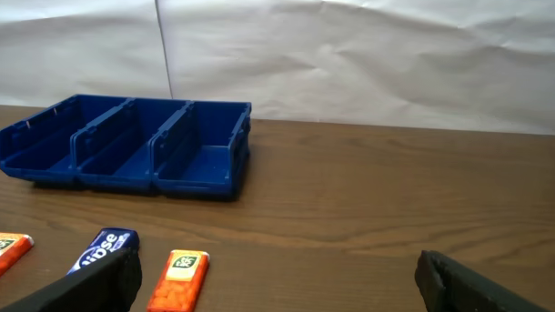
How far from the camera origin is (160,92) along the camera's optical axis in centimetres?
61.2

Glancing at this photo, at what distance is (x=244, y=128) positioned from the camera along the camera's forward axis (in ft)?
1.385

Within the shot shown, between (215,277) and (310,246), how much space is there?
10.5 centimetres

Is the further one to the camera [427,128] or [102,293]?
[427,128]

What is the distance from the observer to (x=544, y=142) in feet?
1.816

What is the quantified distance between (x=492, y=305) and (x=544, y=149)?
2.087ft

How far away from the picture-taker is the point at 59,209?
0.372 meters

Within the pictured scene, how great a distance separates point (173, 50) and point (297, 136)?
28.6 cm

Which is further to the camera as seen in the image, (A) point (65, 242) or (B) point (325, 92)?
(B) point (325, 92)

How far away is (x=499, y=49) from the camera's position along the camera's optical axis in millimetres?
510

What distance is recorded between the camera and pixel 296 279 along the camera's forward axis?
0.286 metres

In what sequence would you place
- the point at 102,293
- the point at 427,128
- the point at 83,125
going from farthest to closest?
the point at 427,128 → the point at 83,125 → the point at 102,293

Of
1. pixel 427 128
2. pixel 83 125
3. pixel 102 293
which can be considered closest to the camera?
pixel 102 293

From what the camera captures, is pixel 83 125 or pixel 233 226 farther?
pixel 83 125

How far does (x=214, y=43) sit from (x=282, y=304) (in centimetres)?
46.5

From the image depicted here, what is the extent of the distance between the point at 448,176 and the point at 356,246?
0.224 metres

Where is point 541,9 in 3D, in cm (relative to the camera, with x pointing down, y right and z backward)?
(-23.6, 42.6, -47.5)

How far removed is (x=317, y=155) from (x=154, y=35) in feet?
1.232

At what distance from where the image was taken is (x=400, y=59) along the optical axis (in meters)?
0.536

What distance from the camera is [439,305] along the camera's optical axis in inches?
3.40

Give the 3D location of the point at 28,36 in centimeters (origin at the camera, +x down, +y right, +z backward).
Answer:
(-23.5, -49.1, -59.4)

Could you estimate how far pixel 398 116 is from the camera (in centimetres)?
59.0

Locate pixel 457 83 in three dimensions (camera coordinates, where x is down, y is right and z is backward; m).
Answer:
(-0.135, 0.333, -0.545)
